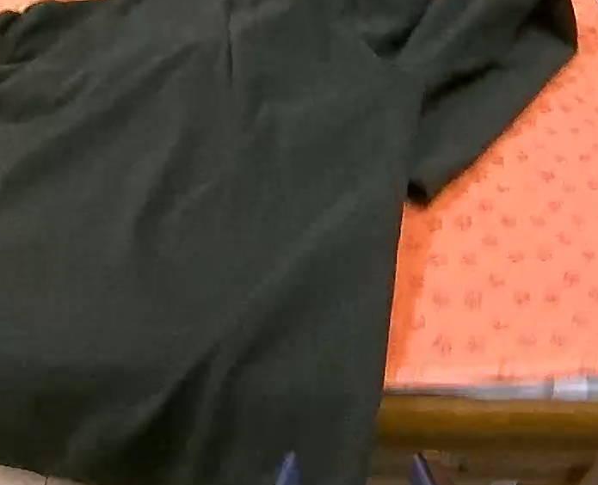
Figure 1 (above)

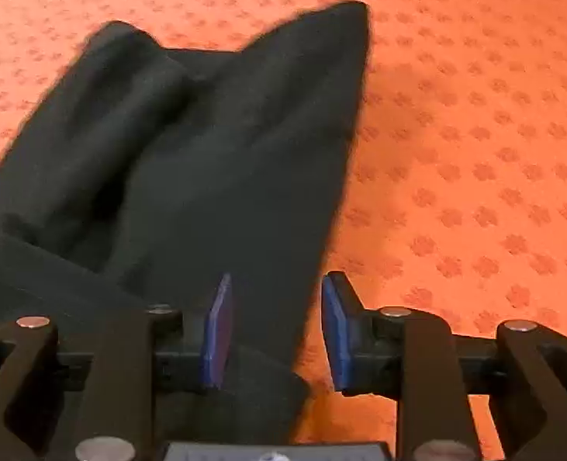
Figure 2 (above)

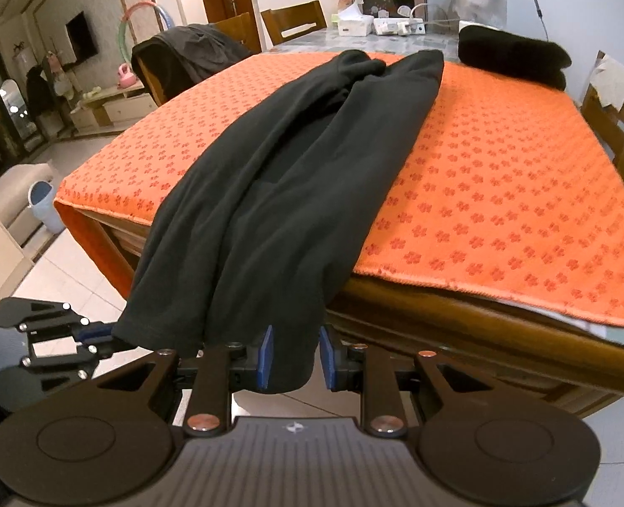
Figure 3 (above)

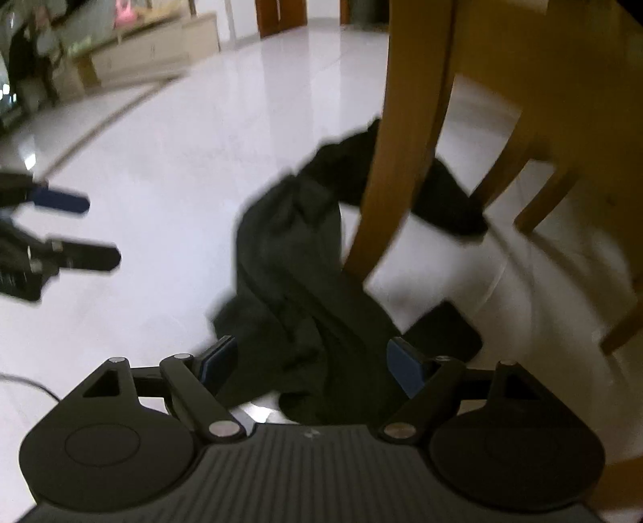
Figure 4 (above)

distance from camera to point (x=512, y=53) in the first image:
48cm
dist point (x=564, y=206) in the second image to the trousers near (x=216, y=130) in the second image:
18cm
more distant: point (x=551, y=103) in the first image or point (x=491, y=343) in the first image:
point (x=551, y=103) in the first image
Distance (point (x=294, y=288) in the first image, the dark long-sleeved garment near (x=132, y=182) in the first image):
14cm
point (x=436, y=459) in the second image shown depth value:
6cm
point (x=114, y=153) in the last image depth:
89cm
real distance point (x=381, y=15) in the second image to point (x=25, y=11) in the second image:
34cm
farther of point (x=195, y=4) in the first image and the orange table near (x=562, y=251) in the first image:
point (x=195, y=4) in the first image
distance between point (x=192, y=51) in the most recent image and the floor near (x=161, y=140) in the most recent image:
113cm
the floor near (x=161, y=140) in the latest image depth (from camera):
88cm
